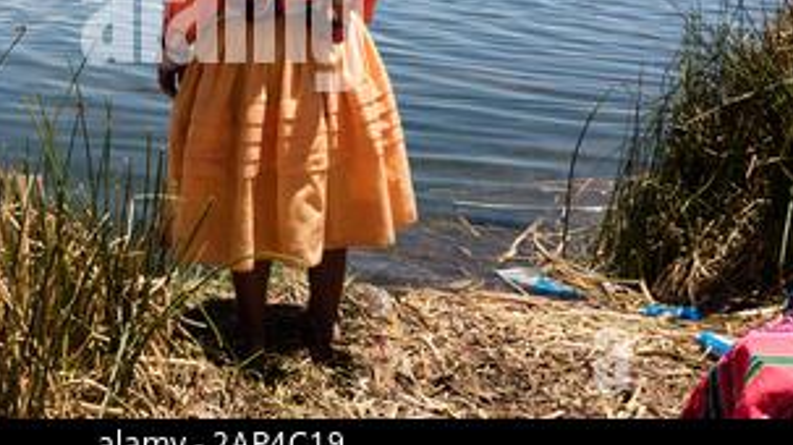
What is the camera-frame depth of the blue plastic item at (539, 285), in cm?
559.6
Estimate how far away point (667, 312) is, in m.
4.801
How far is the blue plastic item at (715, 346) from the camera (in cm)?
418.0
